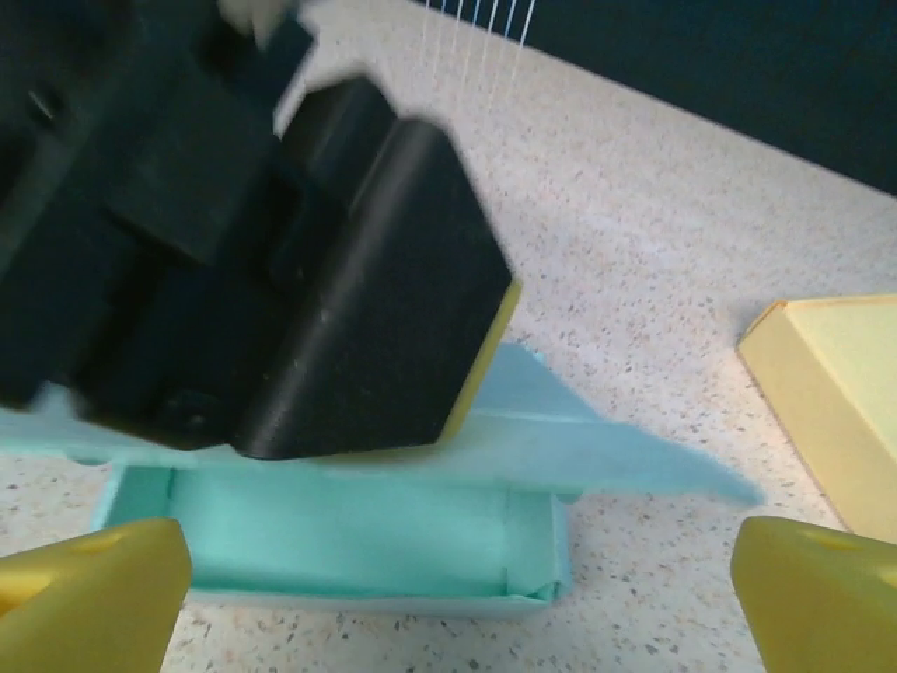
Query: If the image were rotated a full 360 degrees, which side would the yellow box at (x=820, y=356) be on, left or right?
Result: right
Query: Which way should the wrist camera pan, right or left, to push the yellow box at (x=820, y=356) out of the image soonest?
Result: left
